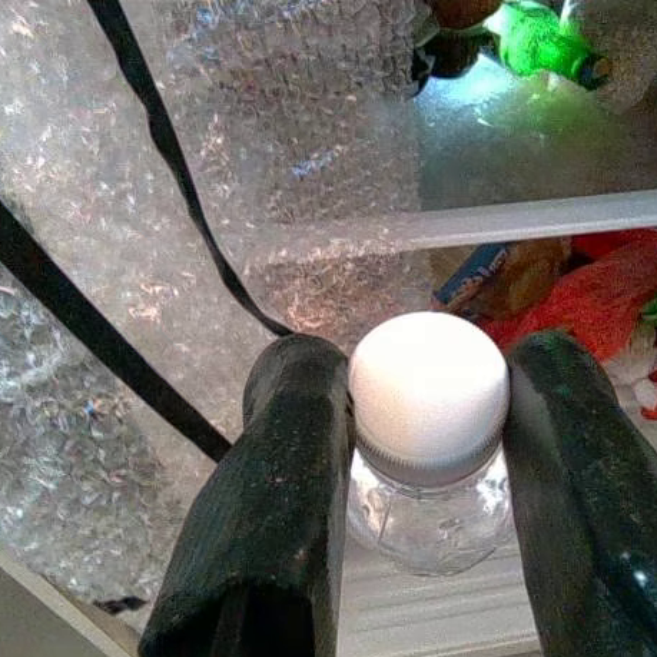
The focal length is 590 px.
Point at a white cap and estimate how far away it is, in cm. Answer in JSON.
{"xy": [428, 385], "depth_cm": 9.0}
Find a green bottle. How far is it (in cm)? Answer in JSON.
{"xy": [537, 43], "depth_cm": 50.7}
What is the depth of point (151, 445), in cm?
22.6
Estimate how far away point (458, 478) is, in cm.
9.4
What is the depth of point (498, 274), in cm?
50.7
